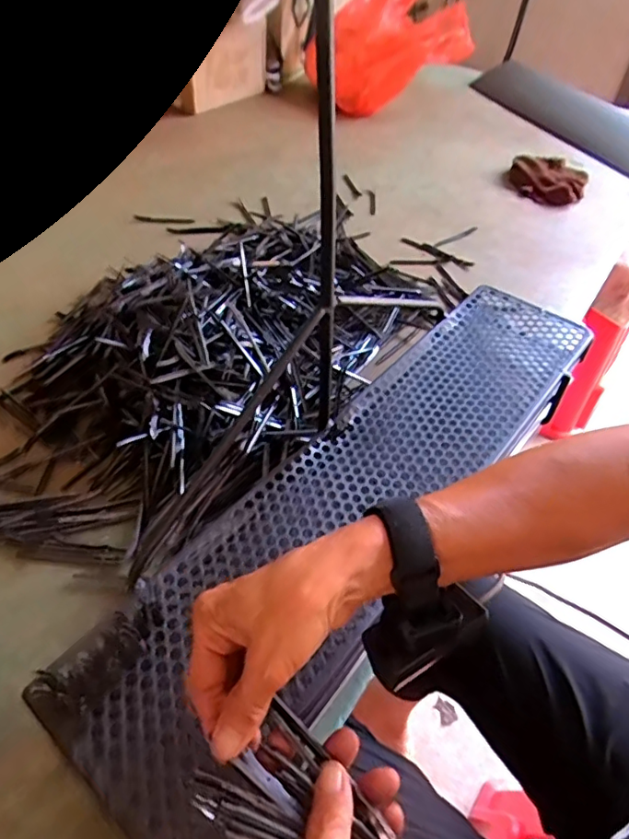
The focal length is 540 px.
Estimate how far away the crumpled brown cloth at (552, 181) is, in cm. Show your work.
Edges: (506, 172), (584, 192)
True size: about 14.8 cm
Size in the image = sqrt((584 - 506)^2 + (192 - 172)^2) = 81 px
Depth = focal length * true size / size in the image = 540 * 14.8 / 81 = 98.7 cm
